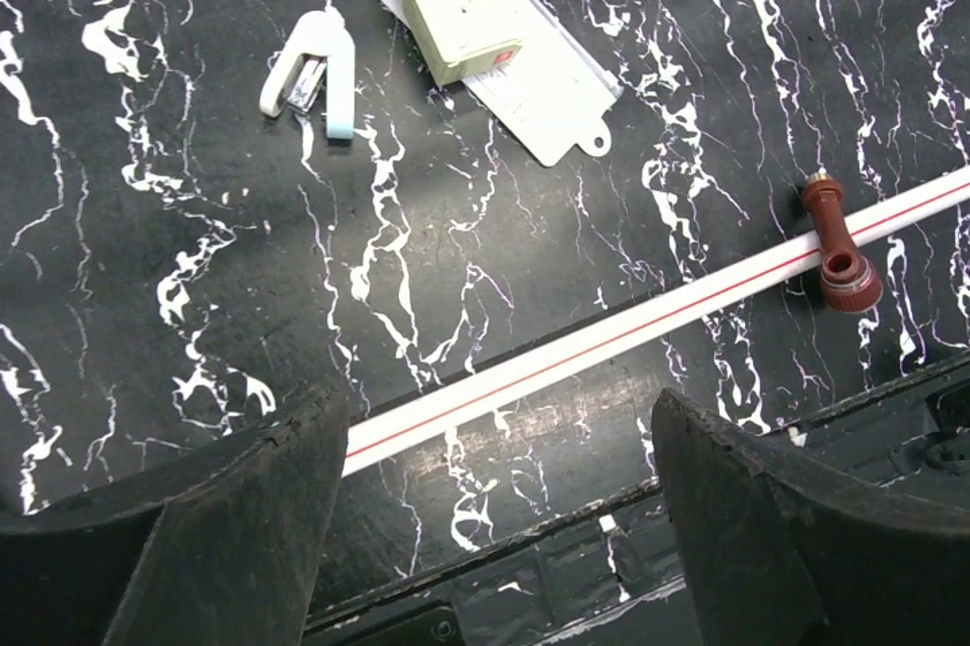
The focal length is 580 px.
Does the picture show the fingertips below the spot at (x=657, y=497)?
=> No.
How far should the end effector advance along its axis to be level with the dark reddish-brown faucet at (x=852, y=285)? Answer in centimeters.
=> 19.9 centimeters.
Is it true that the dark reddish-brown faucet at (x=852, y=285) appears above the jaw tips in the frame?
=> Yes.
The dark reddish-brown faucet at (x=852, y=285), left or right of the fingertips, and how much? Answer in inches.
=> 9.6 inches to the right.
